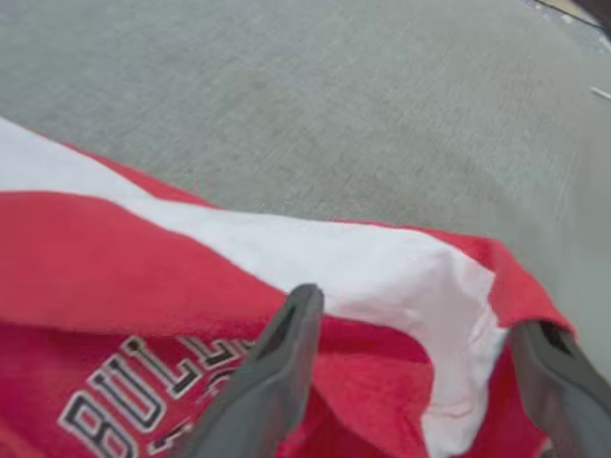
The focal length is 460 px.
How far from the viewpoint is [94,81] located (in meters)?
0.229

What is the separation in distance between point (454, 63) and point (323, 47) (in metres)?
0.087

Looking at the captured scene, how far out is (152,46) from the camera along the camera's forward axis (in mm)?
252

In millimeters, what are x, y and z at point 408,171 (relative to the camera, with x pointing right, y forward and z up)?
(52, 228, 29)

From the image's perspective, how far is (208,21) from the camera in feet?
0.897

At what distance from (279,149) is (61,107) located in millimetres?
92

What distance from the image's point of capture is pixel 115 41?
0.248 m

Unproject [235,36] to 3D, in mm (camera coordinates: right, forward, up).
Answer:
(-39, 269, 109)

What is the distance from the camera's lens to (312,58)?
0.879 ft

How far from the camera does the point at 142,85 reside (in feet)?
0.763

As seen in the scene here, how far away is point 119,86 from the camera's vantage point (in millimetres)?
230

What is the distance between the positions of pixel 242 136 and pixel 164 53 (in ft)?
0.224

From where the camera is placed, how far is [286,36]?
0.905ft

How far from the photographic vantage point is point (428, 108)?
10.20 inches

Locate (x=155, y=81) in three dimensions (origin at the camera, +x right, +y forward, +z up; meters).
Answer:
(-0.070, 0.236, 0.071)

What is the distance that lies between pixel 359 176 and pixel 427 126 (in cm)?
6.1

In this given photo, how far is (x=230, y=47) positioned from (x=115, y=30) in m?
0.056
